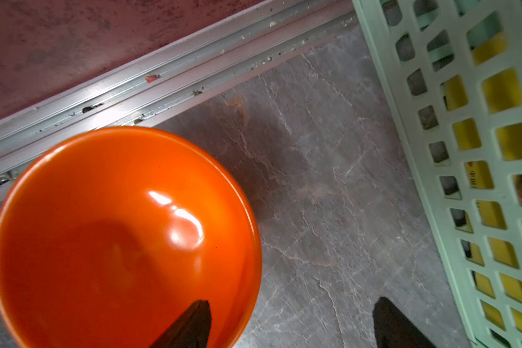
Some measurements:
In the pointing direction, the distance still to close between the jaws and the orange bowl @ (125,235) is 4.5cm.
To grasp the orange bowl @ (125,235), the jaws have to slide left.
To bring the jaws onto the orange bowl @ (125,235) vertically in the wrist view, the gripper should travel 0.3cm up.
